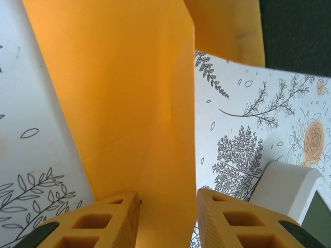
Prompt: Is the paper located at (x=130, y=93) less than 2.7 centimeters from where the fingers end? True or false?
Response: False.

